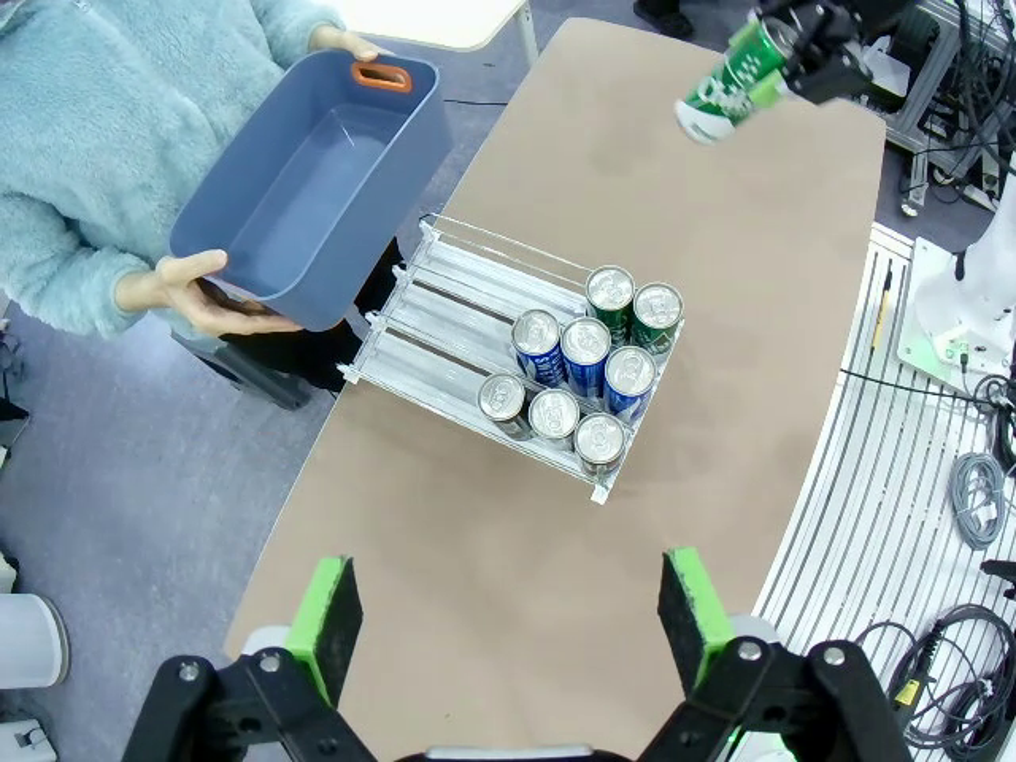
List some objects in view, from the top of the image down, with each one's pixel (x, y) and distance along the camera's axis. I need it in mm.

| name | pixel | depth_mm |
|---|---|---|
| clear can rack | [451, 311] | 754 |
| blue soda can | [535, 337] | 582 |
| blue soda can | [586, 342] | 572 |
| blue soda can | [631, 370] | 557 |
| silver soda can | [502, 397] | 587 |
| silver soda can | [554, 416] | 574 |
| silver soda can | [599, 438] | 563 |

